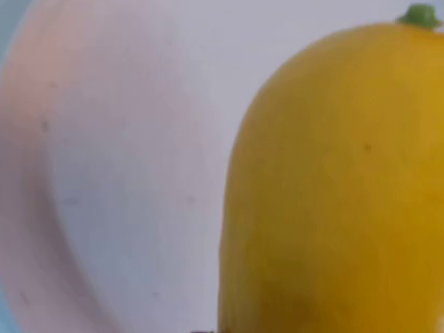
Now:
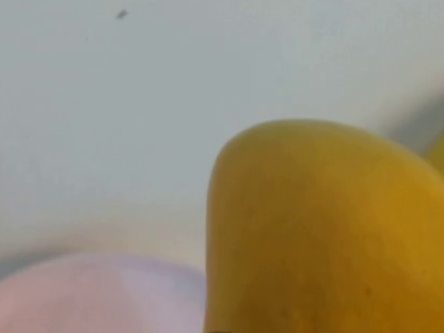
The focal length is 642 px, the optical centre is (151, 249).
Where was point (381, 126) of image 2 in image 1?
out of view
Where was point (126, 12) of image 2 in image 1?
out of view
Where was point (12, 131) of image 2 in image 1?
out of view
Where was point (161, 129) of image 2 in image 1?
out of view
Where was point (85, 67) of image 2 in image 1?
out of view
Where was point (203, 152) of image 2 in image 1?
out of view
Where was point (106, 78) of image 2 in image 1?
out of view
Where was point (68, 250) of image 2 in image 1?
out of view
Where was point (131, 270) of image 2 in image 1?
out of view
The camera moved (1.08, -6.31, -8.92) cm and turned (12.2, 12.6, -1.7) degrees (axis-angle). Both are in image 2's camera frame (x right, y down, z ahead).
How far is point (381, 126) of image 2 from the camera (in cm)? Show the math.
In image 1: out of view, so can't triangulate
Depth ≈ 29.3 cm
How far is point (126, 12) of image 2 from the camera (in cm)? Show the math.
In image 1: out of view, so can't triangulate
Depth ≈ 29.2 cm
